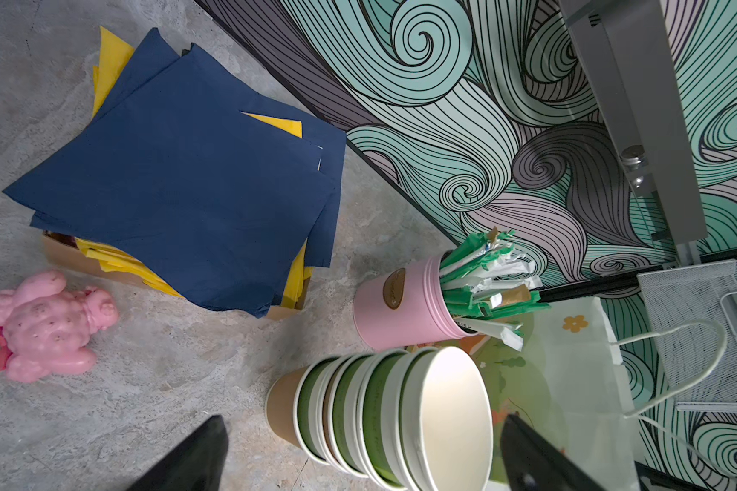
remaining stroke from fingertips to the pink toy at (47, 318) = 4.0 inches
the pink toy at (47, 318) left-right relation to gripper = left
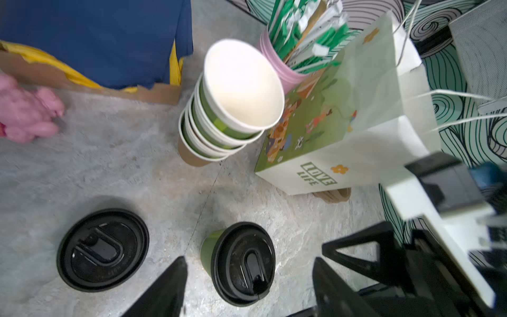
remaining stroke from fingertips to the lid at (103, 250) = 3.2 inches
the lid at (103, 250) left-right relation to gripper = left
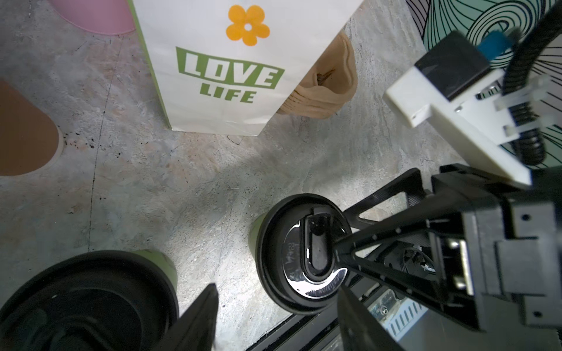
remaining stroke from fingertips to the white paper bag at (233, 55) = 3.5 inches
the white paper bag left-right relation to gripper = left
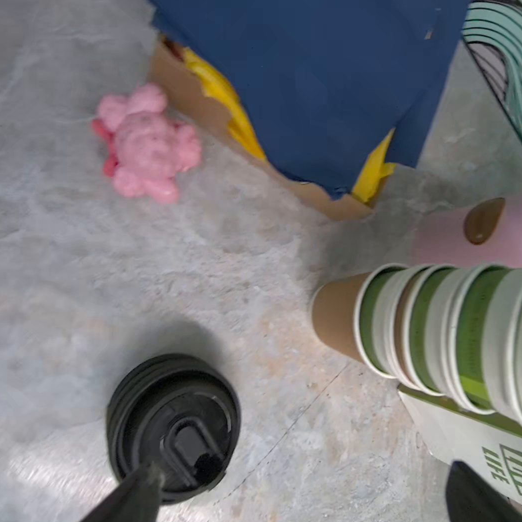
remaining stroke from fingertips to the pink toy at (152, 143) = 7.2 inches
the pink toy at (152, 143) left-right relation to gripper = left
